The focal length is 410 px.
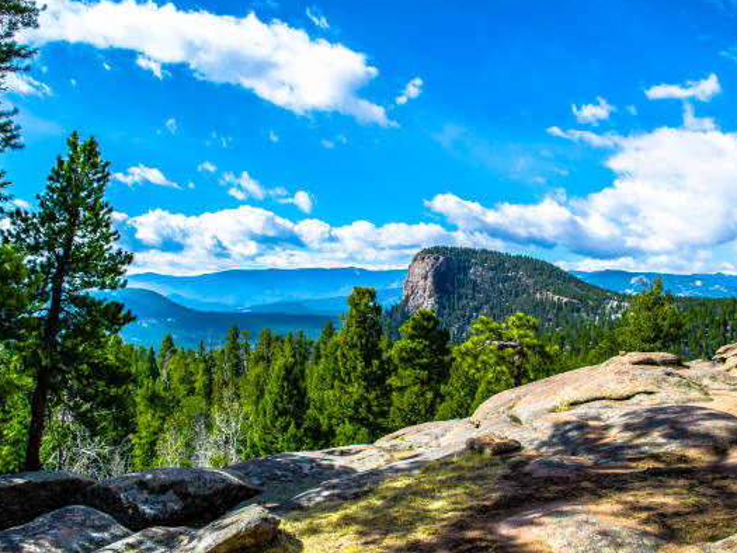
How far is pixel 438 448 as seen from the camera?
13.1 m

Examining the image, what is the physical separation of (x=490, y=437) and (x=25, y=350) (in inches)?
628

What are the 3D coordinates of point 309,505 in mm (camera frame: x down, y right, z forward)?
(5270, -1338, 9379)

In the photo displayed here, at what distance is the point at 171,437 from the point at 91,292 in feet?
115

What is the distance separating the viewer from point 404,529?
22.2 feet

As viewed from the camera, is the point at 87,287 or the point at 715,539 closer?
the point at 715,539

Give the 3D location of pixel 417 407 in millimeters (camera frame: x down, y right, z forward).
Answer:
(10227, 3863, 31623)

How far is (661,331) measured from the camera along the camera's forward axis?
40.0 meters

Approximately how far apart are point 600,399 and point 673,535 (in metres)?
9.46

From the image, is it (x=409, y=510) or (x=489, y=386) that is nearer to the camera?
(x=409, y=510)

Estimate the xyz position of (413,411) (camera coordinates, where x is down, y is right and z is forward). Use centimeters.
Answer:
(1052, 353, 3154)

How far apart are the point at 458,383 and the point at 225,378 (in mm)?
56225

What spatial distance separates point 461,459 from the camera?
1029 cm

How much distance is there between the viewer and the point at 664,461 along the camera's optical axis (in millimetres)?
7730

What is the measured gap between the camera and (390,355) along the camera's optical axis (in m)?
34.1

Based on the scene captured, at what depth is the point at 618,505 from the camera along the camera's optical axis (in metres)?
6.15

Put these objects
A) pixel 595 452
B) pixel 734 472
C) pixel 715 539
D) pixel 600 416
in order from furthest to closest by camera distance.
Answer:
1. pixel 600 416
2. pixel 595 452
3. pixel 734 472
4. pixel 715 539

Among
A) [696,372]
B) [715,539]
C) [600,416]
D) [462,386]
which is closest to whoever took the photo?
[715,539]

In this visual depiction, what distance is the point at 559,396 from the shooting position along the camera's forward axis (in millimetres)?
14880

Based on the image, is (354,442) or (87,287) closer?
(87,287)

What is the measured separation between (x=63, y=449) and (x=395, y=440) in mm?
22393

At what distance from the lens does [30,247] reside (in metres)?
15.7

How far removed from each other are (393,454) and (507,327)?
18375 millimetres
